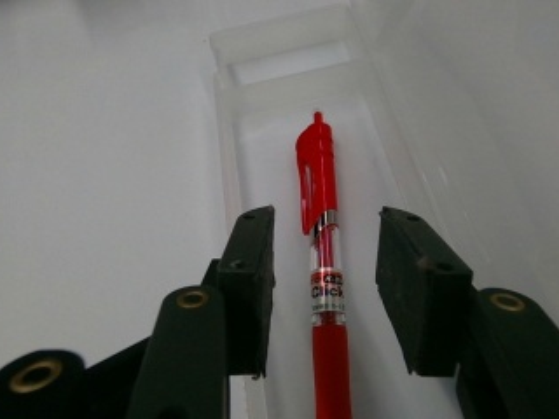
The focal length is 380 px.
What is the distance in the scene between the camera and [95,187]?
0.183 meters

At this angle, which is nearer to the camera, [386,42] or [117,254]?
[117,254]

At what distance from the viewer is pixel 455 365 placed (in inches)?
2.94

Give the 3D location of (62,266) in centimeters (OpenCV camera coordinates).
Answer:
(-9.3, 2.4, 16.5)

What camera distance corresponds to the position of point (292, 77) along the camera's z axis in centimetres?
19.5

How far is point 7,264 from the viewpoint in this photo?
0.170 metres

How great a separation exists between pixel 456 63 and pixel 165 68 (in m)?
0.156

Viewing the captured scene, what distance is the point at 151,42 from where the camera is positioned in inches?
9.04

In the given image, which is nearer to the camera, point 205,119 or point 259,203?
point 259,203

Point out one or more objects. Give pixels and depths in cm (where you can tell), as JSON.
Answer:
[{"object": "red click pen", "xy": [318, 173], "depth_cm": 15.3}, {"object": "open clear plastic case", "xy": [285, 65]}]

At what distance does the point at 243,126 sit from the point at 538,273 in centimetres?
13.8

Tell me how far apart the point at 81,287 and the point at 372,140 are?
0.460 feet

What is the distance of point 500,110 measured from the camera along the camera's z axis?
0.169 meters

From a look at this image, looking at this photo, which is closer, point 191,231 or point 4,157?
point 191,231

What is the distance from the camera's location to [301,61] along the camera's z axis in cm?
20.3

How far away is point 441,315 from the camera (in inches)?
2.82

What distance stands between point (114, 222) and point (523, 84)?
0.199m

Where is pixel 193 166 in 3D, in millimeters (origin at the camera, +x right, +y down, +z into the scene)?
(-40, -20, 180)
